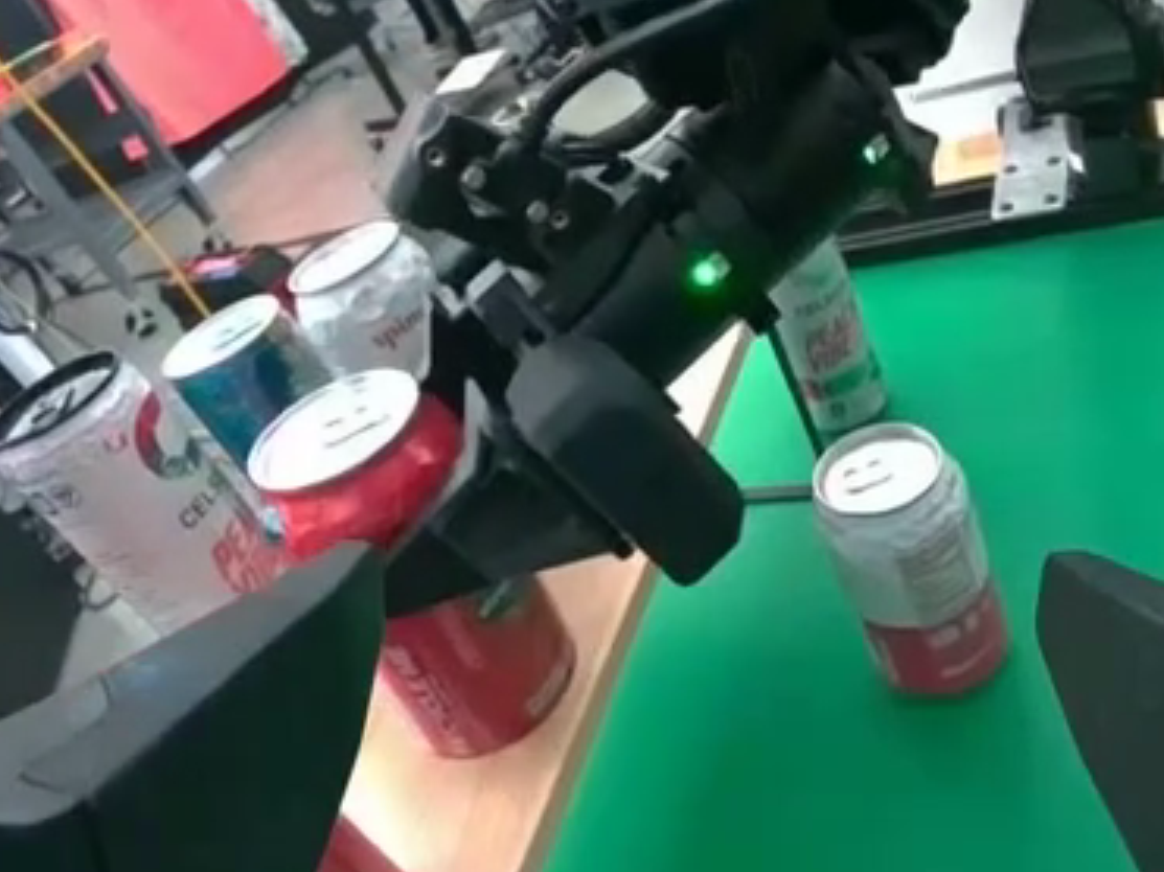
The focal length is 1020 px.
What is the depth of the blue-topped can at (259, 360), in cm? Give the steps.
Actual size: about 5.0 cm
Edges: (195, 414), (296, 330)
Size in the image = sqrt((296 - 195)^2 + (414 - 330)^2) = 131 px
Depth = focal length * actual size / size in the image = 1020 * 5.0 / 131 = 38.9 cm
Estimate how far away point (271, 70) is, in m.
5.207
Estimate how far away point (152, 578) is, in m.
0.370
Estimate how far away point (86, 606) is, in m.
2.551
